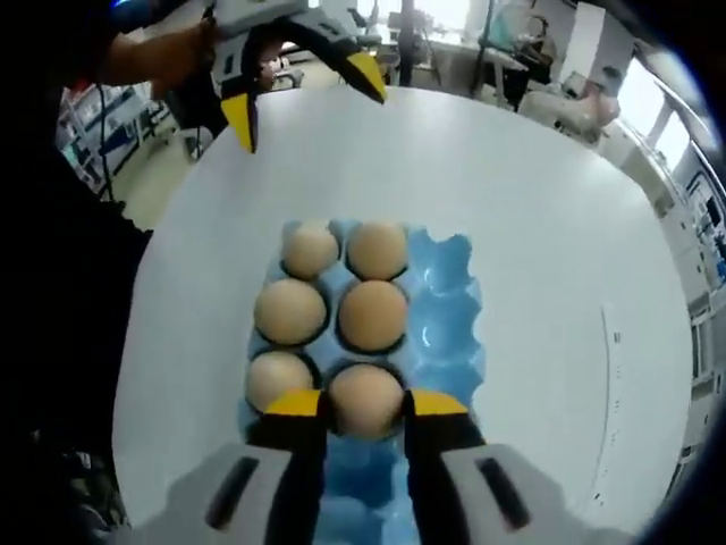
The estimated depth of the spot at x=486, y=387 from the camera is 14.8 centimetres.
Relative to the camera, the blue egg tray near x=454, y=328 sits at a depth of 14.5 centimetres.
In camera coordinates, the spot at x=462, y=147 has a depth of 26.9 centimetres.
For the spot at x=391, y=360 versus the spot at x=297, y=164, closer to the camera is the spot at x=391, y=360.
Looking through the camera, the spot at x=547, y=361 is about 15.2 centimetres away.
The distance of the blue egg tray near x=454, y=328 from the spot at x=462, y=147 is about 25.6 centimetres.
